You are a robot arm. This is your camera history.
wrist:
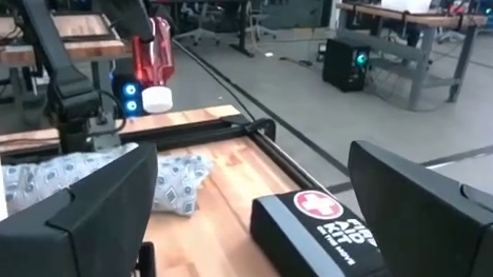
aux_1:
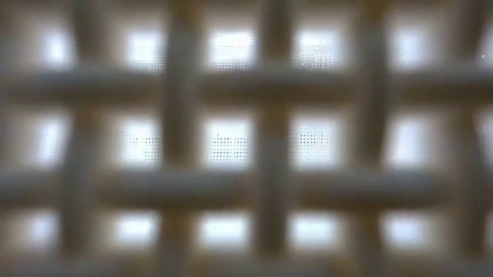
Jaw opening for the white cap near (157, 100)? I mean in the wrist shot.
~30mm
